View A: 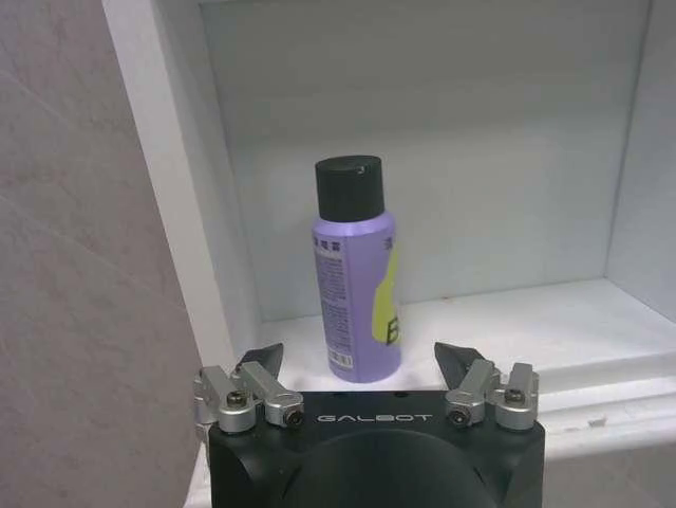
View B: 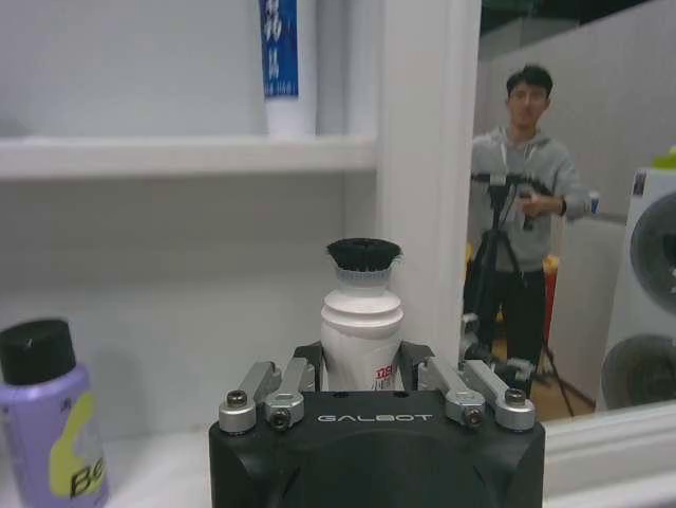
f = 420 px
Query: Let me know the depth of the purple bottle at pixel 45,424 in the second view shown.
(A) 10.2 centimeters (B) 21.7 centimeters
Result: B
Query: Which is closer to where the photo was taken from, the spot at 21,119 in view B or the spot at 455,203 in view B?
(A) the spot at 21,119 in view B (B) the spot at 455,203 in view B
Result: B
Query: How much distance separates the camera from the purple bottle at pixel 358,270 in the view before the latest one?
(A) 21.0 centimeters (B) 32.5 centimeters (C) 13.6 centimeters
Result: A
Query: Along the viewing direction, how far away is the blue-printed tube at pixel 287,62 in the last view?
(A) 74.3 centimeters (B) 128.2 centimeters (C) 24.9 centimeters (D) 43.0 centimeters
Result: C
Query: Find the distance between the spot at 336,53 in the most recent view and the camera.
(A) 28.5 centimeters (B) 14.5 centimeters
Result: A
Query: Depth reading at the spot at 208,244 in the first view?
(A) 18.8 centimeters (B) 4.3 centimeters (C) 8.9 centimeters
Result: A
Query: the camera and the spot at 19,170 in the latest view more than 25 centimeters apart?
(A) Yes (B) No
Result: B
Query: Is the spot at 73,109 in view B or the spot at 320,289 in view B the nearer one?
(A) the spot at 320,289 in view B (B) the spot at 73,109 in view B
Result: B
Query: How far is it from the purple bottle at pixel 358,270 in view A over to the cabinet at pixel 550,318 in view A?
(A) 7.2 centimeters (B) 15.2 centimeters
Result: B
